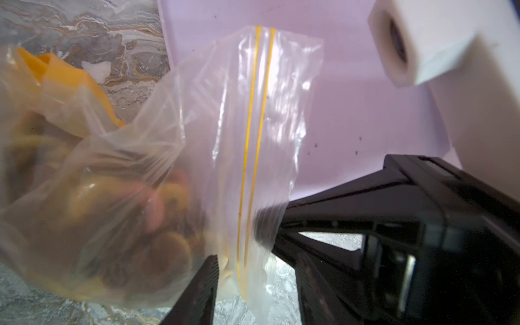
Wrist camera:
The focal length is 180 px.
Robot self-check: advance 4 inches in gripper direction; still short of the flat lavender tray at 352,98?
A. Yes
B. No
A
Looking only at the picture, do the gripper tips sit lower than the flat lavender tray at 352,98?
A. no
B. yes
B
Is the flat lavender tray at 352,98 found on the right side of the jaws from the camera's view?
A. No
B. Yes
B
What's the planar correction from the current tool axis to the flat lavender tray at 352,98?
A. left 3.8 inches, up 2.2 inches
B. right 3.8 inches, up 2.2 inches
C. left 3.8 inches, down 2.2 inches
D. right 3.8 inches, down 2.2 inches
B
